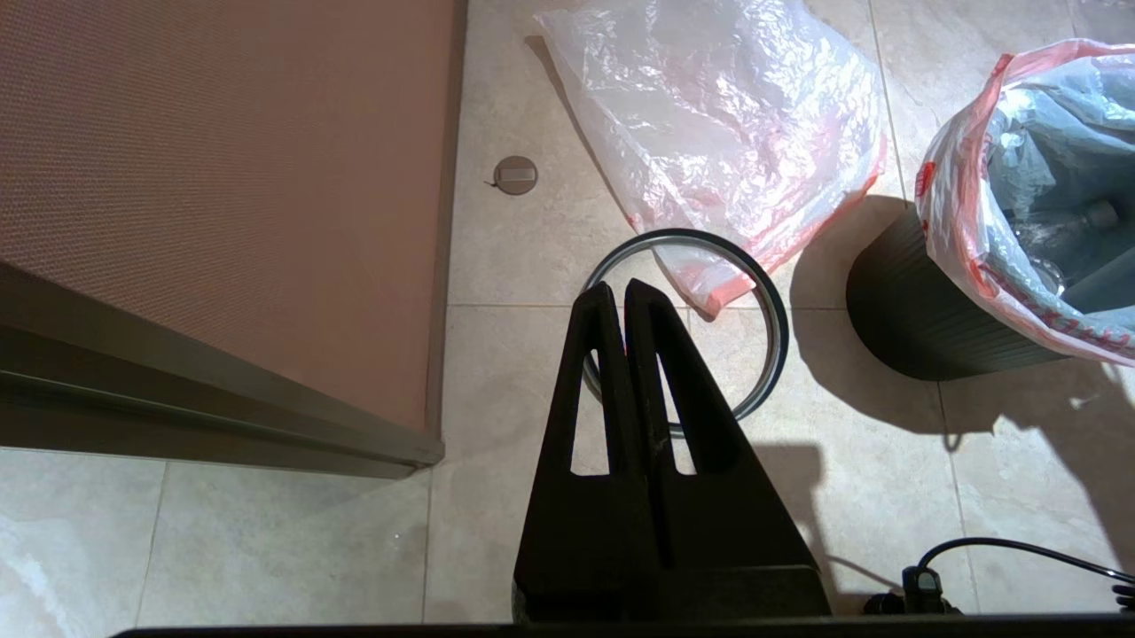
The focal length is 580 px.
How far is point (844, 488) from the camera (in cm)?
67.9
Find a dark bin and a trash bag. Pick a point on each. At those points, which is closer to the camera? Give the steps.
Dark bin: at (927, 330), depth: about 60.1 cm
Trash bag: at (723, 91), depth: about 78.5 cm
Depths: 60.1 < 78.5
Closer to the camera: dark bin
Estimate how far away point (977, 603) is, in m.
0.645
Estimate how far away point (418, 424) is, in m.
0.590
